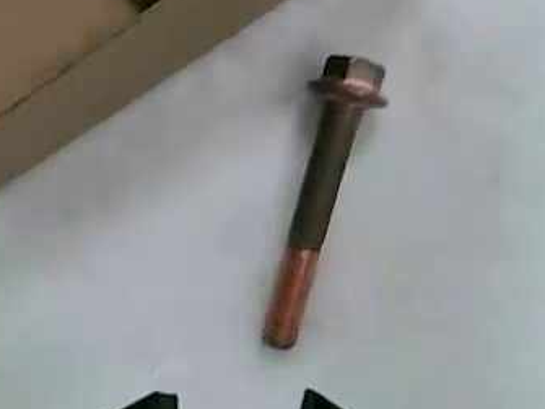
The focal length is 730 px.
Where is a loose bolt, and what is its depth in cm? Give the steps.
Position in the image: (326, 207)
Edges: (270, 299), (362, 57)
Span in the image = sqrt((362 - 270)^2 + (299 - 57)^2) = 259 px
True span: about 6.6 cm
Distance from the camera = focal length * true span / span in the image = 730 * 6.6 / 259 = 18.6 cm
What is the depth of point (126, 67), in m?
0.166
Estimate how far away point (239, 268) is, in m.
0.203
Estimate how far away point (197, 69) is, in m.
0.197
